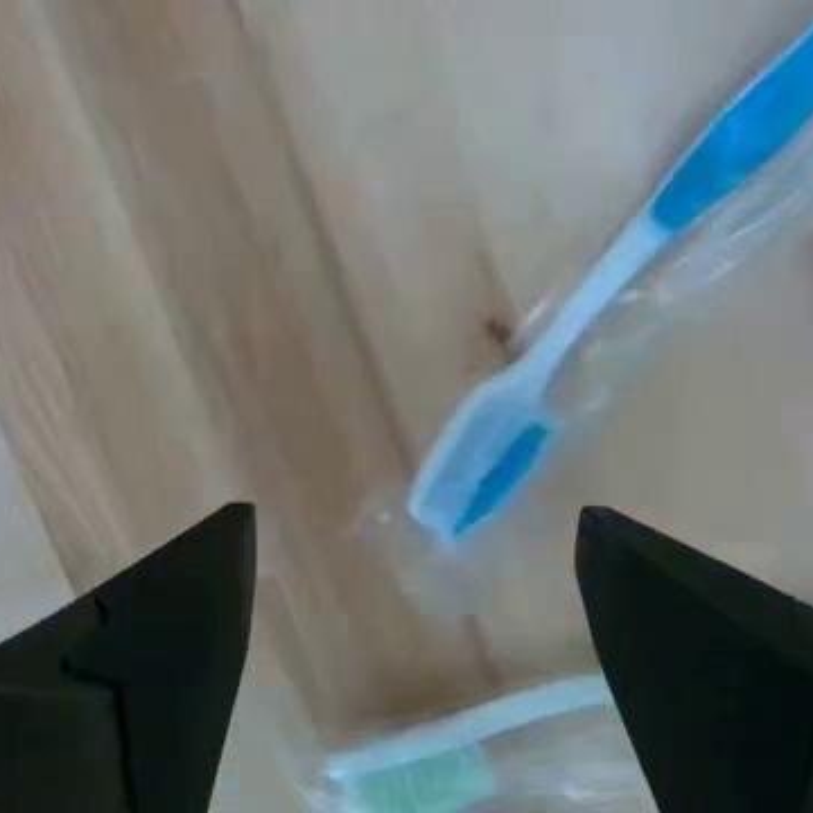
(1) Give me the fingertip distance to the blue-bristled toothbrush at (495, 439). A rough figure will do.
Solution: 3 cm
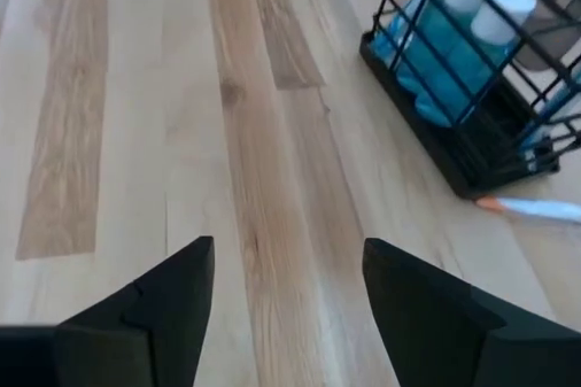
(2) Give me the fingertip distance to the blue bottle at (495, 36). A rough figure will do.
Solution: 18 cm
